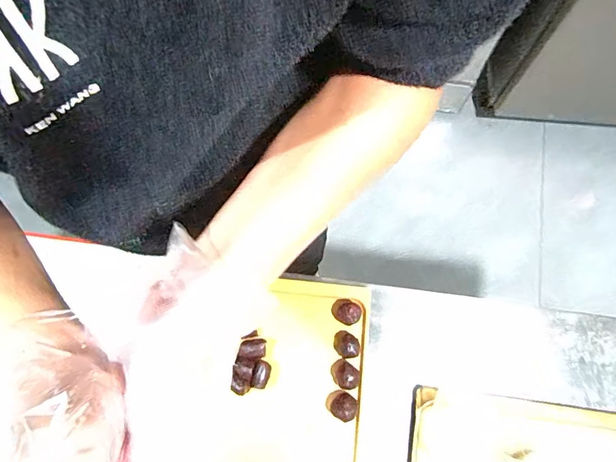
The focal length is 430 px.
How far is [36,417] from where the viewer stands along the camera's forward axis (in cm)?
19.9

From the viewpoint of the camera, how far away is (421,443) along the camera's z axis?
0.533 meters

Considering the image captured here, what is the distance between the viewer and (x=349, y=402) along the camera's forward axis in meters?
0.546

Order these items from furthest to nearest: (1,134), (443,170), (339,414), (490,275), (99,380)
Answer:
1. (443,170)
2. (490,275)
3. (339,414)
4. (1,134)
5. (99,380)

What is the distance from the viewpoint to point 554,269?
1.370 metres

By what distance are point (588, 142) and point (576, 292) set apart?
56.2 cm

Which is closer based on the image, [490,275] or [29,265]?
[29,265]

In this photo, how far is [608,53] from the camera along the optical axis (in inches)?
54.47

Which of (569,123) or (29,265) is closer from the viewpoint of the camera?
(29,265)

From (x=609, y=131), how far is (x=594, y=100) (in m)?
0.130

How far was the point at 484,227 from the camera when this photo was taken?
142.4 centimetres

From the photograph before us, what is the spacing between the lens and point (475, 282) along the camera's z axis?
52.47 inches

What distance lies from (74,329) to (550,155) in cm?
163.2

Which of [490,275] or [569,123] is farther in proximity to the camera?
[569,123]

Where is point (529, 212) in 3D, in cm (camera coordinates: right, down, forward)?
(75.0, -6.3, 144.3)

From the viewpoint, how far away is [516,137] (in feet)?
5.032

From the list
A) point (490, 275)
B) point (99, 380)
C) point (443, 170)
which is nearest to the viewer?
point (99, 380)

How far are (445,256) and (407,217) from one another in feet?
0.593

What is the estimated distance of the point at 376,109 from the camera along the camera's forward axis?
0.958 ft

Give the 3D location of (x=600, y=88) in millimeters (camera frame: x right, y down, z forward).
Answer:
(996, -487, 1452)

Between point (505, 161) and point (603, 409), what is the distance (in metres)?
1.127

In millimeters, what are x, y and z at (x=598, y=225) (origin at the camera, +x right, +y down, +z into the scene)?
(987, -19, 1447)

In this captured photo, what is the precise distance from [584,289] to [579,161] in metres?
0.479
